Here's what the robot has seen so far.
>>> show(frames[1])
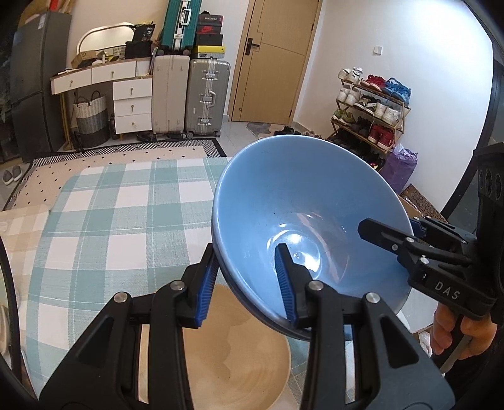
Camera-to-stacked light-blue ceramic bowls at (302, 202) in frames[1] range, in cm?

19.9cm

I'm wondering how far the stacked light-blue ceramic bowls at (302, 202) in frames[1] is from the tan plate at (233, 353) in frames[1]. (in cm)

25.4cm

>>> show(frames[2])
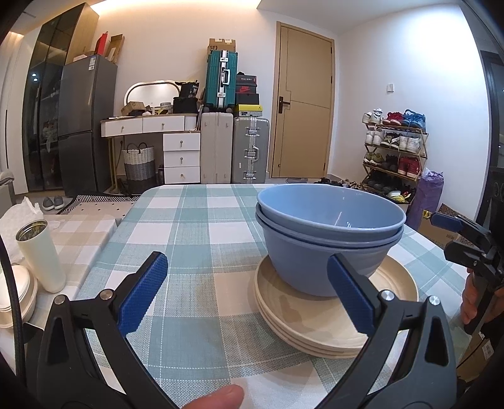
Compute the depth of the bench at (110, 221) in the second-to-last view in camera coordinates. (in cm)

39.5cm

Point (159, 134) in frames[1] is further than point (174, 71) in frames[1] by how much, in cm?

40.4cm

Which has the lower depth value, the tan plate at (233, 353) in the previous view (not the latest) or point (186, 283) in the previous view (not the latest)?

Point (186, 283) in the previous view (not the latest)

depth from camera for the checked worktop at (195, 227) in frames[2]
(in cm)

43.9cm

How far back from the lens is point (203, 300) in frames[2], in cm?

23.4cm

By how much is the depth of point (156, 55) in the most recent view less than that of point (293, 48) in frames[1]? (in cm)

32.3cm

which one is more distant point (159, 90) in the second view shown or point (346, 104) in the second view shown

Point (346, 104) in the second view shown

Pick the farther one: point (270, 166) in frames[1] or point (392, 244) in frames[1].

Point (270, 166) in frames[1]

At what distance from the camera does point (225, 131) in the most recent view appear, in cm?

212.6cm

